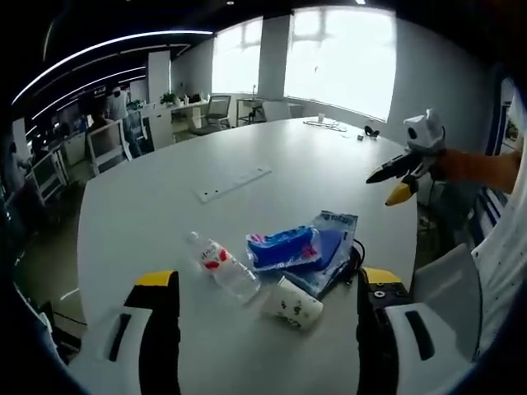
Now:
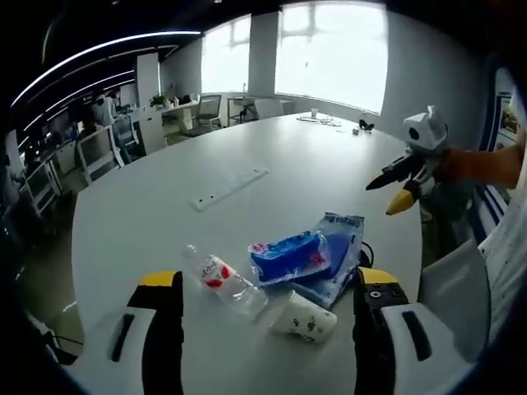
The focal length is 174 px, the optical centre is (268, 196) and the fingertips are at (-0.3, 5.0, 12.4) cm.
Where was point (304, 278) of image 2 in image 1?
[295, 267]
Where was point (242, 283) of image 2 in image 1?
[237, 267]
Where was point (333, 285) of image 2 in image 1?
[323, 276]
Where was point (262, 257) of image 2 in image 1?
[258, 245]
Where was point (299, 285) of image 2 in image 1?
[290, 274]
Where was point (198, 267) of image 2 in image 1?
[199, 251]
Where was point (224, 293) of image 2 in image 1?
[220, 276]
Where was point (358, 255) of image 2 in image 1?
[349, 251]
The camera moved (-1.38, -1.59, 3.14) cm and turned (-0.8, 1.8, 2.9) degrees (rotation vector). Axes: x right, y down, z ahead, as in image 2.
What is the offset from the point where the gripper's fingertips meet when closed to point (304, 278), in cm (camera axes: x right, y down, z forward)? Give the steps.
Match in image 1: (295, 267)
Lens distortion: too large to triangulate
Estimated depth: about 26.6 cm
Right of the camera: about 6.1 cm
Down from the camera: about 13.9 cm
Offset = (right, down, depth) - fingertips = (6.1, 13.9, 26.6) - (-0.3, 5.0, 12.4) = (6.4, 8.9, 14.2) cm
Would the fingertips close on that exact spot? no
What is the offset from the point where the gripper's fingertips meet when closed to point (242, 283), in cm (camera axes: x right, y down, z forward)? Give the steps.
Match in image 1: (237, 267)
Lens distortion: too large to triangulate
Estimated depth: about 23.8 cm
Right of the camera: about -3.9 cm
Down from the camera: about 13.3 cm
Offset = (right, down, depth) - fingertips = (-3.9, 13.3, 23.8) - (-0.3, 5.0, 12.4) = (-3.6, 8.3, 11.4) cm
Would the fingertips close on that exact spot? no
